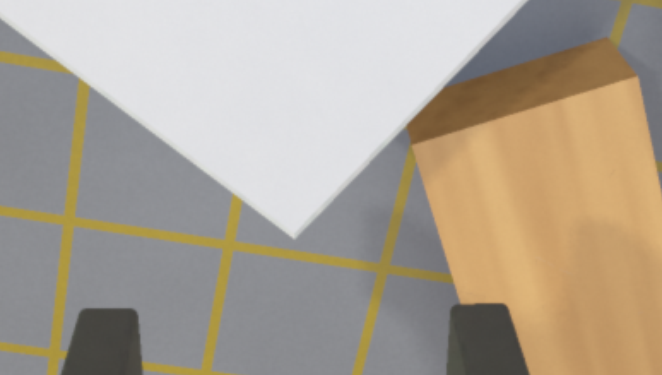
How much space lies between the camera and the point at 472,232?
0.525 ft

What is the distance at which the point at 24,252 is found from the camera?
17.6cm

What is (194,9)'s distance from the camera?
0.107 m

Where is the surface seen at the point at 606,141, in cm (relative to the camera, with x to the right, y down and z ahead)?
(3.6, -0.6, 15.5)

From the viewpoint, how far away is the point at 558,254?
6.39 inches

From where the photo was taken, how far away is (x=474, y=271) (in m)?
0.163

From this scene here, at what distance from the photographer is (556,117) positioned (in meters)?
0.153

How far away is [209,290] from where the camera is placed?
0.180 m

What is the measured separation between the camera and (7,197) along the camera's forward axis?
6.75 inches
